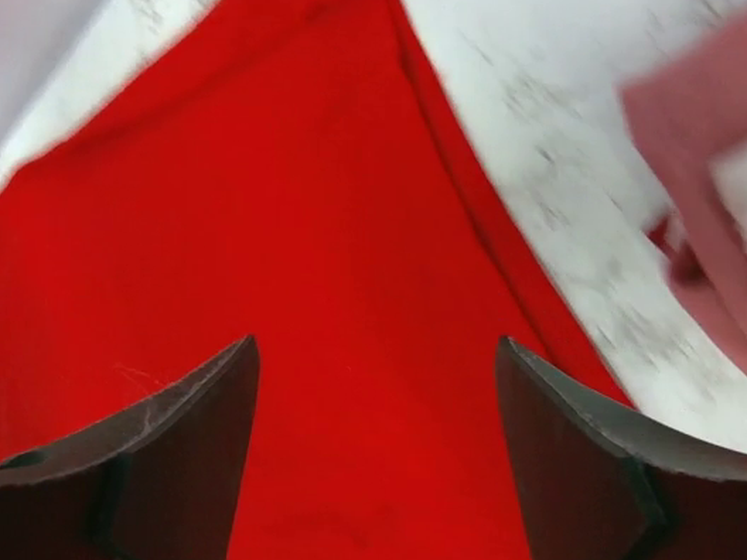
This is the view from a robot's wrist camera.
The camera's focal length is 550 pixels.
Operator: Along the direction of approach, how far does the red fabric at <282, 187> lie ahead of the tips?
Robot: Approx. 0.140 metres.
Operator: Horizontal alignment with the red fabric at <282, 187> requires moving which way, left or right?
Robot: Left.
